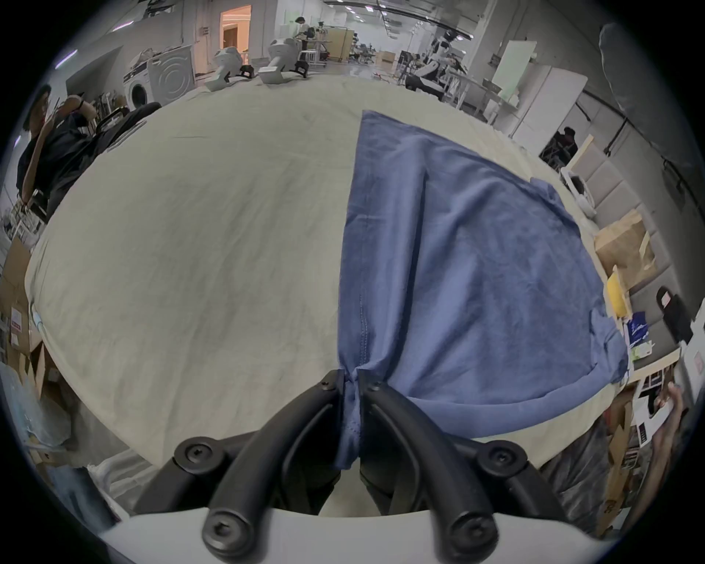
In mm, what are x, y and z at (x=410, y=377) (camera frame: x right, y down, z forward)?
(39, 64, 129)

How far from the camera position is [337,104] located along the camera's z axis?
1.092 ft

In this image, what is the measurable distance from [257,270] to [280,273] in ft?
0.058

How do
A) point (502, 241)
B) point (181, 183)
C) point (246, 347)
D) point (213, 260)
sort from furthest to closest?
point (502, 241)
point (181, 183)
point (213, 260)
point (246, 347)

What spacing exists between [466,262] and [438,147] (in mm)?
253

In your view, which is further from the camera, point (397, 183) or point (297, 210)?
point (397, 183)

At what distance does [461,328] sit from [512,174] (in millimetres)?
427

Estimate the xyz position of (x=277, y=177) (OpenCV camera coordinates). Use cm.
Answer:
(-7.7, -11.0, 19.0)

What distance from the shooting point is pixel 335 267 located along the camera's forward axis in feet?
0.505

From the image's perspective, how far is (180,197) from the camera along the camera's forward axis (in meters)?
0.159

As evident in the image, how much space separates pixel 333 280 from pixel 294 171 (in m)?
0.136

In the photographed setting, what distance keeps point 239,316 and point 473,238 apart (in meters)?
0.229

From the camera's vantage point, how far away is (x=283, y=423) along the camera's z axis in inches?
2.37

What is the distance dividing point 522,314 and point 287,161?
1.004 feet

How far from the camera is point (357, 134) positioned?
262mm

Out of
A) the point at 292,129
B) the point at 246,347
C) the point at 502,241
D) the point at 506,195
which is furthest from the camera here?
the point at 506,195

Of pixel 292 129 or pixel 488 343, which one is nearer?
pixel 488 343

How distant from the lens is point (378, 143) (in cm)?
25.4

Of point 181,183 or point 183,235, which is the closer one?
point 183,235

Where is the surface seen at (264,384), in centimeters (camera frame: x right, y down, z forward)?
(-5.3, 6.1, 10.9)

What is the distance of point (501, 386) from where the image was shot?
0.134 meters

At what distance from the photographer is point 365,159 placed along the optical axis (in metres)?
0.227

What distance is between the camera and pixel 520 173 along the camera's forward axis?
39.0 cm
